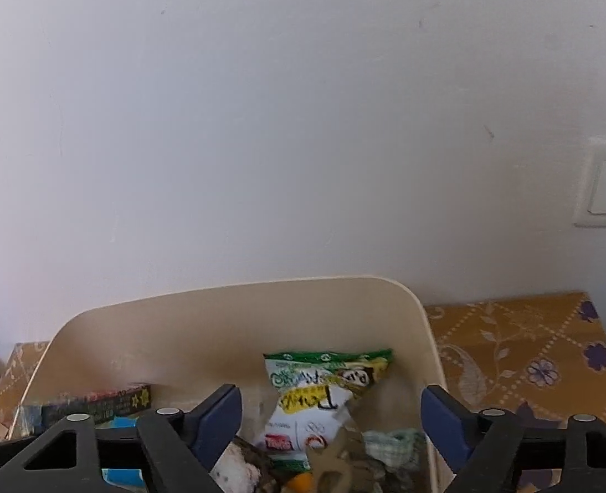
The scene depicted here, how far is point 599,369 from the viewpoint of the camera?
29.3 centimetres

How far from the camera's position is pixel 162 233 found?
1.192 ft

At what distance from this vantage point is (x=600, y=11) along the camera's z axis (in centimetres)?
20.2

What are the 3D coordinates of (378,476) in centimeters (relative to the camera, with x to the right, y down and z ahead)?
(4.5, 13.9, 22.0)

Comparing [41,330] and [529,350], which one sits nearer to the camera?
[529,350]

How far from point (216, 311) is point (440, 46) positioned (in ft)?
0.882

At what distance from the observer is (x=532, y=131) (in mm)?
272

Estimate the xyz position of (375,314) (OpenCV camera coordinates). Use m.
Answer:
(0.057, 0.052, 0.314)

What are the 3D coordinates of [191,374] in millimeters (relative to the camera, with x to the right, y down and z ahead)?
(-112, 123, 383)

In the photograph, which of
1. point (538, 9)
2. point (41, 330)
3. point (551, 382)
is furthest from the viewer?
point (41, 330)

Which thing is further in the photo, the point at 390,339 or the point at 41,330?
the point at 41,330

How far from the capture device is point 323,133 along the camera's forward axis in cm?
29.6

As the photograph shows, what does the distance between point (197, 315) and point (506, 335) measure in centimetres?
28.7

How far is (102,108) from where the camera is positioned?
0.292m

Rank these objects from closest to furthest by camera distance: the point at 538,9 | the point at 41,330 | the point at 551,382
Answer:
the point at 538,9
the point at 551,382
the point at 41,330

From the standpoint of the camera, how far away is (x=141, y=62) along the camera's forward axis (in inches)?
10.59

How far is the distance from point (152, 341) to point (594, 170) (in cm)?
42.4

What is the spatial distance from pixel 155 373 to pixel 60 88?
0.283 m

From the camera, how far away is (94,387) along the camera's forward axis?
0.344 meters

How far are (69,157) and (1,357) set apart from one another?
44.5cm

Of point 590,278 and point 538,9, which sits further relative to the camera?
point 590,278

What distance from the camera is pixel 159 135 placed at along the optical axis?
1.003ft

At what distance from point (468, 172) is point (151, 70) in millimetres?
254
